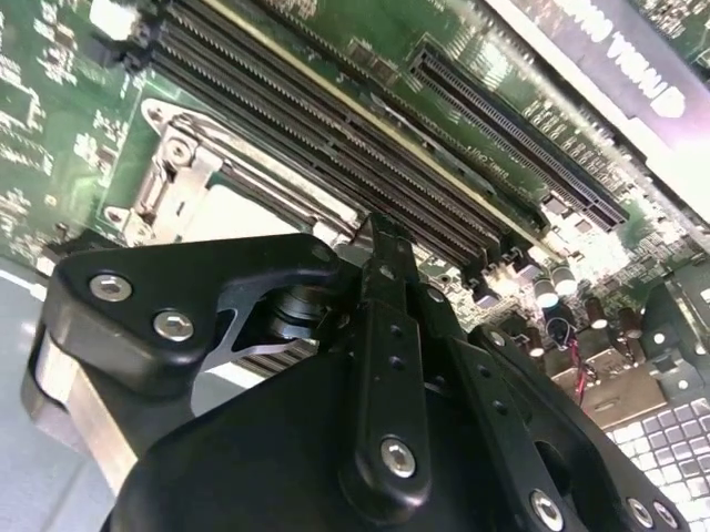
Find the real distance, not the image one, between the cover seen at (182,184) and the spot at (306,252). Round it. About 8 cm apart.
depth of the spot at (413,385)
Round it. 8 cm from the camera.
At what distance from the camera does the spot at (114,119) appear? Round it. 15 cm, roughly.
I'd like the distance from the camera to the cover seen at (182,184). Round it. 16 cm, roughly.
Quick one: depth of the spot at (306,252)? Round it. It's roughly 11 cm from the lens.
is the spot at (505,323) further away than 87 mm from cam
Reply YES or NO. YES
